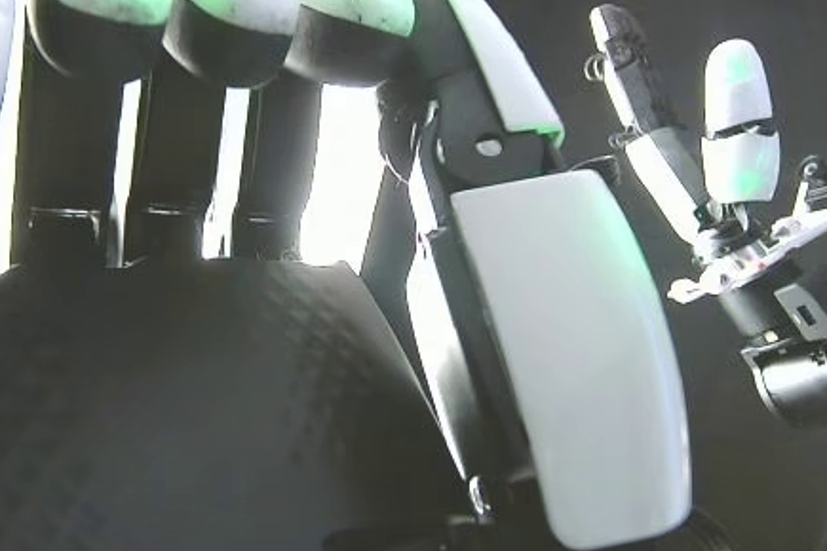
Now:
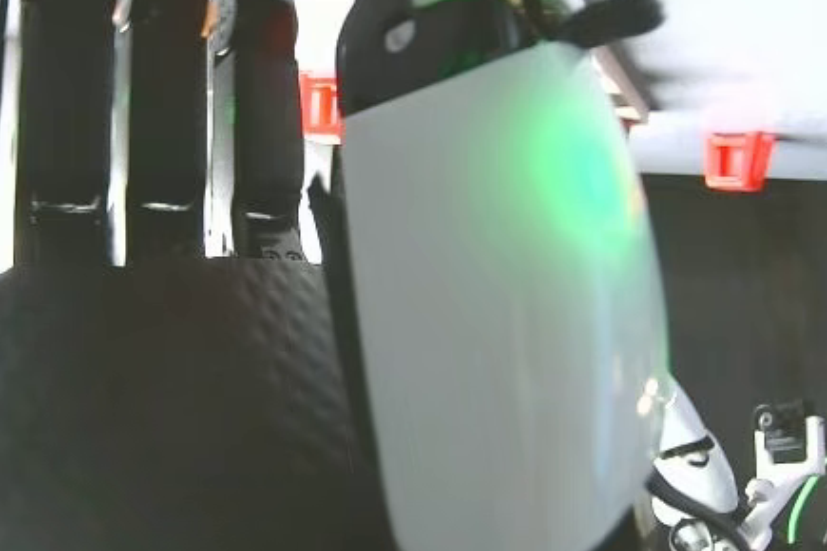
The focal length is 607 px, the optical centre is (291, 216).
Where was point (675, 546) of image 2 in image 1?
[693, 262]
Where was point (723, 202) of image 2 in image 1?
out of view
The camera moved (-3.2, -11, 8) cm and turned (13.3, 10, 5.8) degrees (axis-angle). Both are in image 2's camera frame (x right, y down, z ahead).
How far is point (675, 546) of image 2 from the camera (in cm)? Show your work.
Match in image 1: (693, 262)
Lens distortion: too large to triangulate
Depth ≈ 39.0 cm
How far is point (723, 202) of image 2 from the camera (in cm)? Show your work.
Match in image 1: out of view, so can't triangulate
Depth ≈ 67.1 cm
